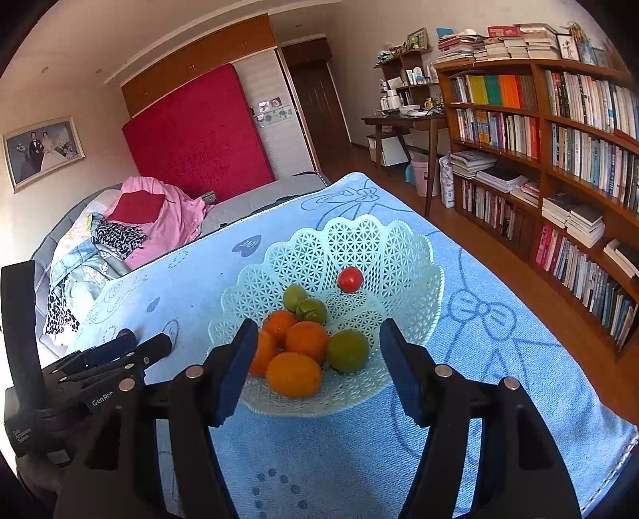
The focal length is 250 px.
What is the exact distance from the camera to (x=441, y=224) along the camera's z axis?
161.8 cm

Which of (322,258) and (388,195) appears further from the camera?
(388,195)

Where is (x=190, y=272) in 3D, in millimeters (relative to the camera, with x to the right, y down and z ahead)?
(-250, 21, 445)

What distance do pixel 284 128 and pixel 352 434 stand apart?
3500 mm

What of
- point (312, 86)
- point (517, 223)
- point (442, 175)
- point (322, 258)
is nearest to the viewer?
point (322, 258)

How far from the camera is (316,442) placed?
0.15 m

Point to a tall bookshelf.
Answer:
(560, 159)

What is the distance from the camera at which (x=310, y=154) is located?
3267 mm

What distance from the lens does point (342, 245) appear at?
0.28 m

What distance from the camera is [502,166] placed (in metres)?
1.20

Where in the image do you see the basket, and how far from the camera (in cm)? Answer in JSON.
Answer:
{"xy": [359, 239], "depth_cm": 27.3}

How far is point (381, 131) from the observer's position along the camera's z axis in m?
2.37

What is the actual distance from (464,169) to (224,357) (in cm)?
173.3

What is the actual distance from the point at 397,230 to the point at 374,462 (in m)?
0.20

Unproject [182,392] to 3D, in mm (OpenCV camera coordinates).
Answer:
(-44, 42, 63)

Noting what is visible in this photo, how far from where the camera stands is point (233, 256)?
435 millimetres

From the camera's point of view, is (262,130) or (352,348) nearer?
(352,348)

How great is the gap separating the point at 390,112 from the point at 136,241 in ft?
7.16

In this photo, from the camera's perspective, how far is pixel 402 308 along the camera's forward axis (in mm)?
206
